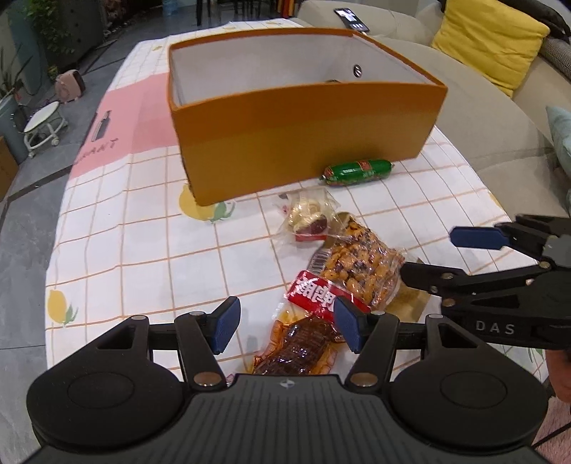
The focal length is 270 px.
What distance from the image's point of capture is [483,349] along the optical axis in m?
0.06

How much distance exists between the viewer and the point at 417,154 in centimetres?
31.6

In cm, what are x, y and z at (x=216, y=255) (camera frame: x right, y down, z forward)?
(-6.2, 1.5, 23.2)

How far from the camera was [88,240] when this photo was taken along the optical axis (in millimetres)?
228

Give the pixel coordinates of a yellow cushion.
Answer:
(489, 39)

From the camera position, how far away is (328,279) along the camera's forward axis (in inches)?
8.11

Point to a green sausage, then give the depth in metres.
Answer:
(357, 172), 0.269 metres

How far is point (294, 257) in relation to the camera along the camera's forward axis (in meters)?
0.23

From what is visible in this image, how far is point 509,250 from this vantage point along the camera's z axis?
0.829 feet

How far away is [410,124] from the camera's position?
0.26m

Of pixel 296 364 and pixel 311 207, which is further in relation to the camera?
pixel 311 207

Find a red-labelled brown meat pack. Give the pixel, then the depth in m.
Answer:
(303, 338), 0.178 m

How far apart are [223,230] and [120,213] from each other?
4.82 inches

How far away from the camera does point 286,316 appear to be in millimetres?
204

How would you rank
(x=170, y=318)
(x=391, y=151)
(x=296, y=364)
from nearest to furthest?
(x=296, y=364)
(x=170, y=318)
(x=391, y=151)

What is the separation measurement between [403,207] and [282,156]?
0.471 ft

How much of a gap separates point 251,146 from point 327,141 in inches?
3.02

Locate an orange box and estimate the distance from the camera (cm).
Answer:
(303, 143), 23.6 cm

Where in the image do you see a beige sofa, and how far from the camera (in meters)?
(481, 107), 0.474 meters

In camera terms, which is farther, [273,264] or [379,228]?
[379,228]

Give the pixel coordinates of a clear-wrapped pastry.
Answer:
(308,217)

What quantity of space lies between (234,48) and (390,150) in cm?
25.9

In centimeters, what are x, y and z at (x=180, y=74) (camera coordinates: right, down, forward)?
(-15.1, -23.5, 30.5)
